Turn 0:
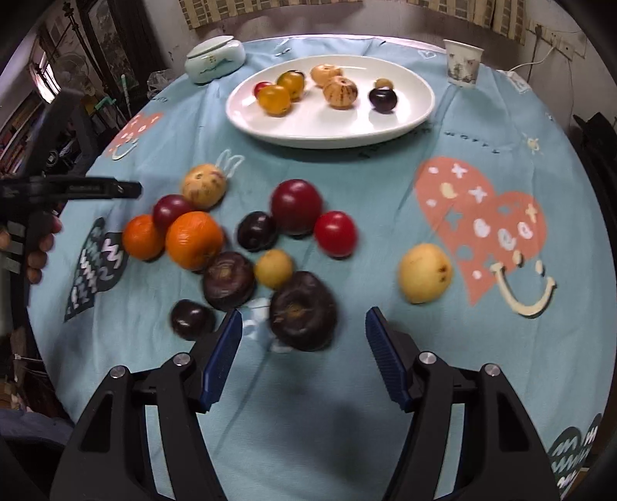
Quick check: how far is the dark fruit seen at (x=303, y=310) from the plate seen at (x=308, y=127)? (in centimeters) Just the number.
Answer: 19.5
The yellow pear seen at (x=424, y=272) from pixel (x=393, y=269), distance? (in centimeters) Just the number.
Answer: 3.7
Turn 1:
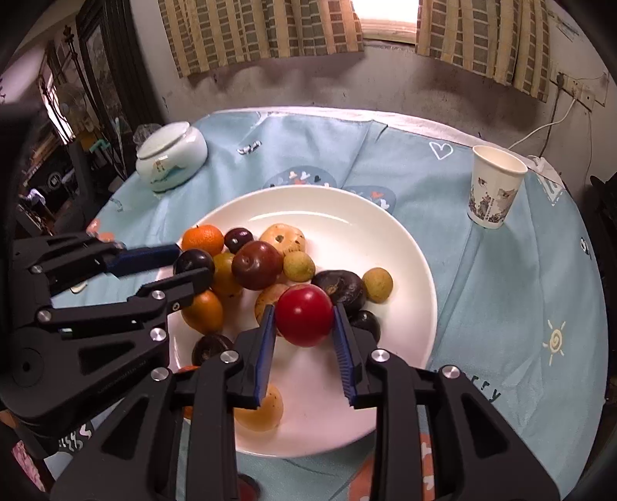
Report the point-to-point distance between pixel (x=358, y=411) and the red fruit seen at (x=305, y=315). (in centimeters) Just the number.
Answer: 9.3
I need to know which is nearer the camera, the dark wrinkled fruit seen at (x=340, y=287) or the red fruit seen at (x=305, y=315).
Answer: red fruit
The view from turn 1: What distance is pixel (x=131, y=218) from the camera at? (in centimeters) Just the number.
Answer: 32.4
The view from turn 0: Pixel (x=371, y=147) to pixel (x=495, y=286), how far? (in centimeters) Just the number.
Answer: 17.0
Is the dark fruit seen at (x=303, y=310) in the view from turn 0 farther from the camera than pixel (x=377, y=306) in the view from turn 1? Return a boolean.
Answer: False
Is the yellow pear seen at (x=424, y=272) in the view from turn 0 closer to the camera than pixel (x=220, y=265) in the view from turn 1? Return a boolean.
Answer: True
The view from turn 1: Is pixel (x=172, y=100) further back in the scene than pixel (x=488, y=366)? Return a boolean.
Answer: True
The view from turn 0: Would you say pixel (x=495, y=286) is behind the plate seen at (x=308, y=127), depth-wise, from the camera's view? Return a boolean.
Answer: False
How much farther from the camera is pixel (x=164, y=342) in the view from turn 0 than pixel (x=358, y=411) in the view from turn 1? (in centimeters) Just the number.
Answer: 2.2
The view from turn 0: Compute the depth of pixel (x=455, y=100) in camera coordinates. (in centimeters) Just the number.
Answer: 23.9
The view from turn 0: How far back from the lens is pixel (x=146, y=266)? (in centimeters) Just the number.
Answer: 19.1
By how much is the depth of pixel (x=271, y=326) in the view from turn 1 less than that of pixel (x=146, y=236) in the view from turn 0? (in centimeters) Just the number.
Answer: 7.2
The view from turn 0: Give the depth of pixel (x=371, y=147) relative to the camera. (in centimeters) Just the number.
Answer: 21.1
